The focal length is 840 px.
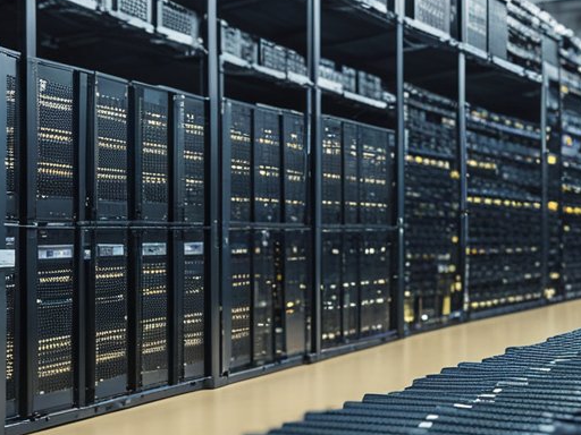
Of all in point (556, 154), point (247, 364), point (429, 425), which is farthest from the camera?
point (556, 154)

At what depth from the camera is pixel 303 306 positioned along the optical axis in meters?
5.60

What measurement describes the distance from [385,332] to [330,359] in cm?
102

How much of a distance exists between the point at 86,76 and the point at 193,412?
65.6 inches

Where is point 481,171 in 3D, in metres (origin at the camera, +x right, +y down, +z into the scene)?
(1.97, -0.48, 8.75)

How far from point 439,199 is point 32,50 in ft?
15.9

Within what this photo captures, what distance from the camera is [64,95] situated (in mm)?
3769

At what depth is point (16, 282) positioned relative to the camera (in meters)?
3.52

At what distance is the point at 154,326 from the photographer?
14.2 ft

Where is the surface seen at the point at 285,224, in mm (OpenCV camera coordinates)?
(-37, 46, 5395)

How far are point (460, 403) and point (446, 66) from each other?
6.68 meters

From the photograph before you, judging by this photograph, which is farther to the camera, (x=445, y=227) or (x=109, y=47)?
(x=445, y=227)

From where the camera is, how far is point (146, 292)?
4257 millimetres

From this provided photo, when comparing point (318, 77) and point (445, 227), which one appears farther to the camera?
point (445, 227)

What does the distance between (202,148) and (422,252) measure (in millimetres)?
3239

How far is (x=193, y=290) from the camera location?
181 inches

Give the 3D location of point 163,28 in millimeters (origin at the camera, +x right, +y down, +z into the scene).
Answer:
(-673, -1001, 4395)

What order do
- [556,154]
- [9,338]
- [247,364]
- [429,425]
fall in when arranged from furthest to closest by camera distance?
[556,154]
[247,364]
[9,338]
[429,425]

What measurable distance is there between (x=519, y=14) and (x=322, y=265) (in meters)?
5.06

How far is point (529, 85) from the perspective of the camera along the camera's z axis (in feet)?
33.0

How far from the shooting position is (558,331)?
7.19 m

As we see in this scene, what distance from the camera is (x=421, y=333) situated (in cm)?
719
